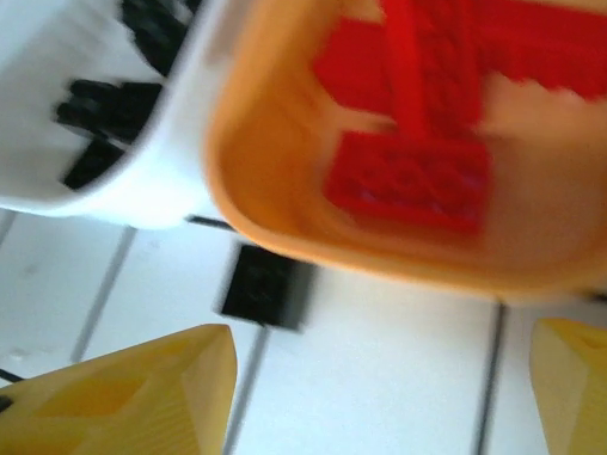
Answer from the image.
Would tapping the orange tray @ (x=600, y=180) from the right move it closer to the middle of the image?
Yes.
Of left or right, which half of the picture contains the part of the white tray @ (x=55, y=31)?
Left.
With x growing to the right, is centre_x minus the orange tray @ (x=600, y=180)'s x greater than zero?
No.
